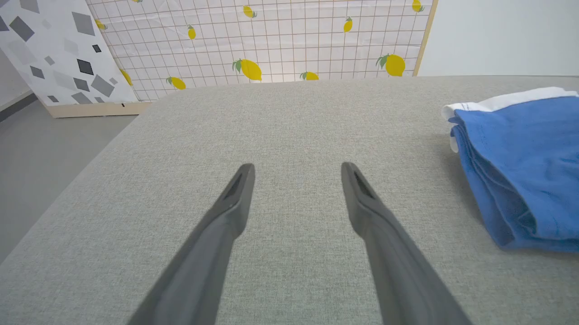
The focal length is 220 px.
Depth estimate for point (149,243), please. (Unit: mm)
193 mm.
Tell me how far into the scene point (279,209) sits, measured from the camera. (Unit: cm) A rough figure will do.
21 cm.
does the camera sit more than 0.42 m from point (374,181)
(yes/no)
No.
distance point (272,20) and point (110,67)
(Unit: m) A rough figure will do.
0.73 m.
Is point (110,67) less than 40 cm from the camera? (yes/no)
No.
